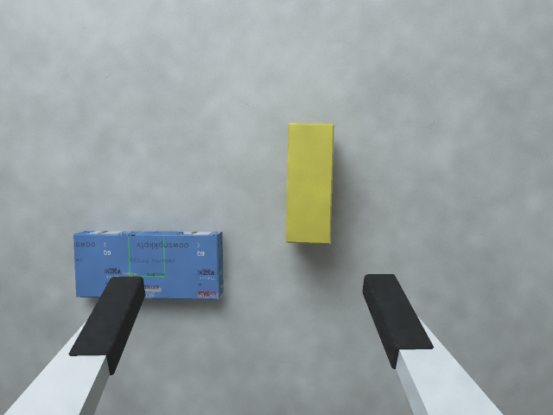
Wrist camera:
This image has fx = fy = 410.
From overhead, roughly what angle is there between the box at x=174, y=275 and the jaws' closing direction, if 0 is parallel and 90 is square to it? 0°
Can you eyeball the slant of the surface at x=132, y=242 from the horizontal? 0°
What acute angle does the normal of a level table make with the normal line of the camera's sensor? 6°
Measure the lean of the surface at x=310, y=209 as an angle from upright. 90°
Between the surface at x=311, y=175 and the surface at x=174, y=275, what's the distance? 4.6 inches
